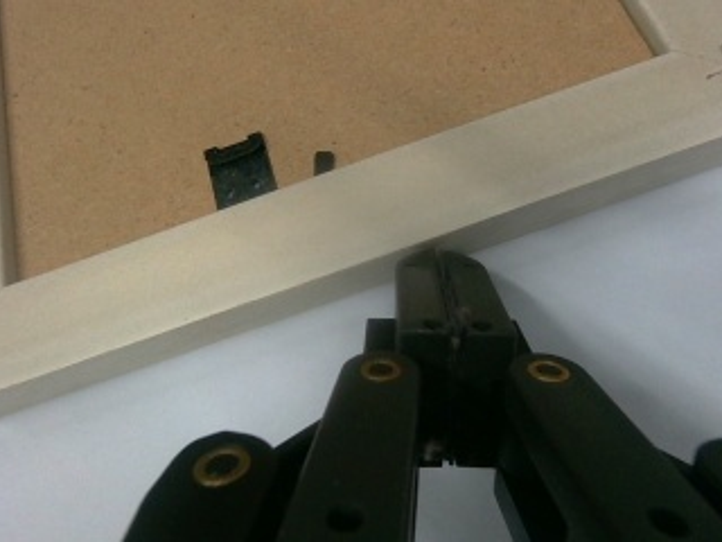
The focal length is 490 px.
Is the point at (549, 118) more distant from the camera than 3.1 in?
Yes.
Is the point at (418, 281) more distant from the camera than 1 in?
Yes.
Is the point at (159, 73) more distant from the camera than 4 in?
Yes.
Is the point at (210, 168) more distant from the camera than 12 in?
No.
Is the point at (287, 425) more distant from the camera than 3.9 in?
Yes.
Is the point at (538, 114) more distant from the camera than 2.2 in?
Yes.
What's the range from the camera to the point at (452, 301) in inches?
3.4 in.
